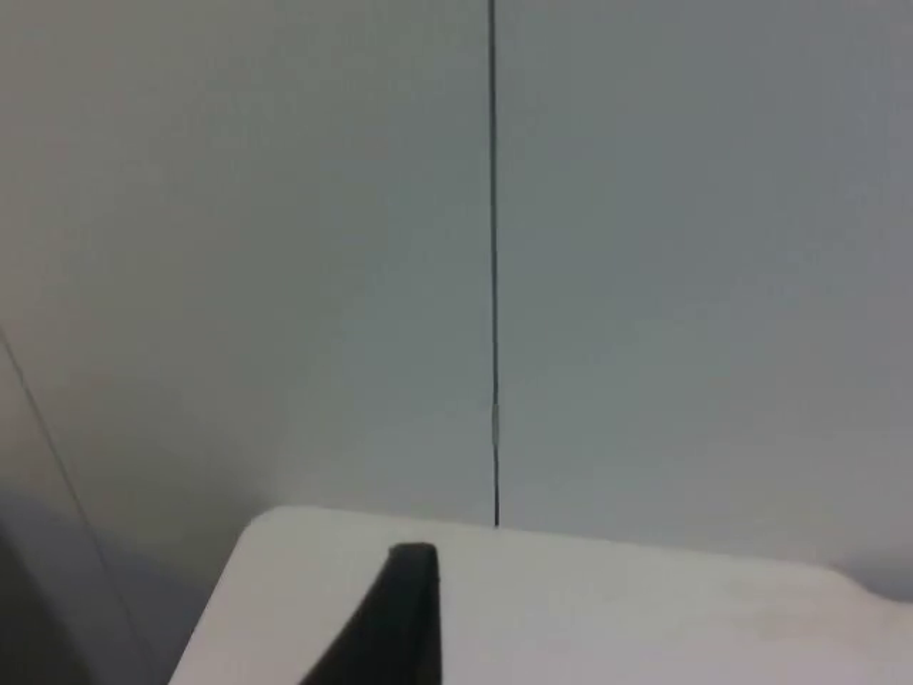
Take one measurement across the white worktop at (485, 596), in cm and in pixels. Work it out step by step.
True size ≈ 52.7 cm
Edge pixels: (213, 596), (876, 596)
Size in pixels = 876 - 213 = 663 px
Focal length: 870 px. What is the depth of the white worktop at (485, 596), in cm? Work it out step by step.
Distance from the camera = focal length · true size / size in pixels = 870 · 52.7 / 663 = 69.2 cm
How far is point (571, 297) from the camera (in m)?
0.590
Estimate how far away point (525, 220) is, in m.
0.557
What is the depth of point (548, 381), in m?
0.643
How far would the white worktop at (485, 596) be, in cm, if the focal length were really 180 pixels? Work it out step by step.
Distance from the camera = focal length · true size / size in pixels = 180 · 52.7 / 663 = 14.3 cm
